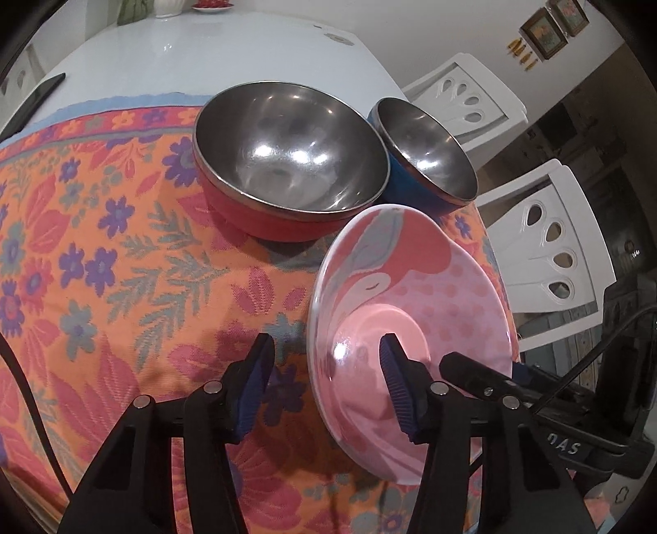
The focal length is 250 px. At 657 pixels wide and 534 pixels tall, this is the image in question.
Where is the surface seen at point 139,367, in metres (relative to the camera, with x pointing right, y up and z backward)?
(-0.105, -0.053, -0.107)

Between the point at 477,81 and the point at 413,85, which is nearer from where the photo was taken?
the point at 477,81

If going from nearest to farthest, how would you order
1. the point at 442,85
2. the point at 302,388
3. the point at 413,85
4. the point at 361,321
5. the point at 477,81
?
the point at 302,388
the point at 361,321
the point at 477,81
the point at 442,85
the point at 413,85

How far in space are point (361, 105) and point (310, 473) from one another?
16.30 inches

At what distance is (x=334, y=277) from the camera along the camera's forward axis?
99mm

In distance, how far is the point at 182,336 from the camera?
0.407 feet

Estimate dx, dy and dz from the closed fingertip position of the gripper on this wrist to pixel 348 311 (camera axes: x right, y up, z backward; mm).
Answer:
(15, 11, -30)

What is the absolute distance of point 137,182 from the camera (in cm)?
14.0

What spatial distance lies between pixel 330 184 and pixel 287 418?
15.2 centimetres

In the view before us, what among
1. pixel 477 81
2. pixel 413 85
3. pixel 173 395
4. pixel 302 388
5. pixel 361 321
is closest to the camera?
pixel 173 395

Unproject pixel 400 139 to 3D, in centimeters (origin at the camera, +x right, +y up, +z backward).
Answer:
(7.2, 13.1, -21.2)

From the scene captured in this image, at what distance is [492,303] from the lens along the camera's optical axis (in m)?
0.143

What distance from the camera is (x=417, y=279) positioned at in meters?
0.161

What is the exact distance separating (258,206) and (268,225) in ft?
0.063

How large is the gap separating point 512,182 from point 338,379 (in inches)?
23.07

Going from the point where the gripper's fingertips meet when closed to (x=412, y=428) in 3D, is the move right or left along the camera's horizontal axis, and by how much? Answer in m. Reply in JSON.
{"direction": "right", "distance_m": 0.028}

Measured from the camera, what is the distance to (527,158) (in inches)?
107.93

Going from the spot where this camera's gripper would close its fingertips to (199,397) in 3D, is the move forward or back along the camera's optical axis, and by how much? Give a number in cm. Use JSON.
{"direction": "back", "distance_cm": 6.2}

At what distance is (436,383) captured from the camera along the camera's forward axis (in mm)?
76

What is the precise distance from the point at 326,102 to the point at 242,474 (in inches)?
9.84

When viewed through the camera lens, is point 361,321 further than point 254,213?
Yes

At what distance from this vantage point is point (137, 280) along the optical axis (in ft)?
0.401

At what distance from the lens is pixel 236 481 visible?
0.103 metres

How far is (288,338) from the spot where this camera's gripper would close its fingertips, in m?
0.029

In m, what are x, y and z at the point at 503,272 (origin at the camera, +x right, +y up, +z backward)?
(0.392, 0.003, -0.457)

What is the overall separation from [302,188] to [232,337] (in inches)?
4.43
